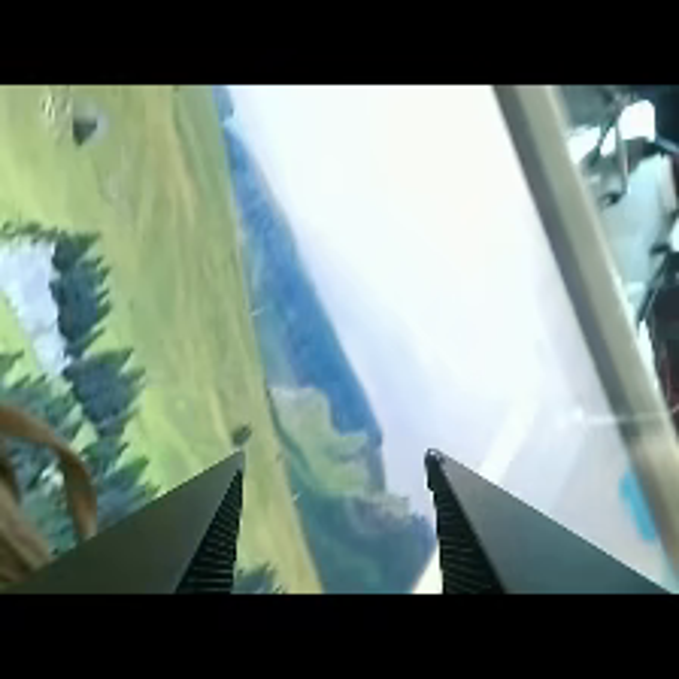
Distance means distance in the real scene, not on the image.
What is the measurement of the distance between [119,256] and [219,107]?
0.122m

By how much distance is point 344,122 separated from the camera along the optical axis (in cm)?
49.5

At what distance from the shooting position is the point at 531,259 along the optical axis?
0.686m

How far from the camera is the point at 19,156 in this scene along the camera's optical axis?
307 mm

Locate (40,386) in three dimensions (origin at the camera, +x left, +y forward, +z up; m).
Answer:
(0.111, 0.293, -0.014)

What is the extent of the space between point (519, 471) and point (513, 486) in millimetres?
18

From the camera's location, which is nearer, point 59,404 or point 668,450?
point 59,404

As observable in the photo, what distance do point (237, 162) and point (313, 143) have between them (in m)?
0.074

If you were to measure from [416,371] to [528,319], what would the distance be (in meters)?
0.197

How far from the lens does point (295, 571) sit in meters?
0.387

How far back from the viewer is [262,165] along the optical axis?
42.5 cm

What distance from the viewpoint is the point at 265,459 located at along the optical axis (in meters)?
0.385

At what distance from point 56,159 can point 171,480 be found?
0.152m

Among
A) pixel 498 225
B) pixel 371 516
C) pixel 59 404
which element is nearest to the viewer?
pixel 59 404

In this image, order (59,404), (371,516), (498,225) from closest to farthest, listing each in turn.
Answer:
(59,404) < (371,516) < (498,225)

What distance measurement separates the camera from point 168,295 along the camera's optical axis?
0.353 metres

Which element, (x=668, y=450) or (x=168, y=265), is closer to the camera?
(x=168, y=265)

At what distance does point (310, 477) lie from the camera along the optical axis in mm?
409

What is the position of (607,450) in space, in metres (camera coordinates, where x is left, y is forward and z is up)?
(-0.296, 0.740, -0.100)

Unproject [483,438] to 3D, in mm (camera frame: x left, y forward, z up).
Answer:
(-128, 559, -66)

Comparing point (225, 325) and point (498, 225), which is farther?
point (498, 225)

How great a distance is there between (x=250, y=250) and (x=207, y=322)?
0.056 meters

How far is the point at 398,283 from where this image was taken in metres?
0.509
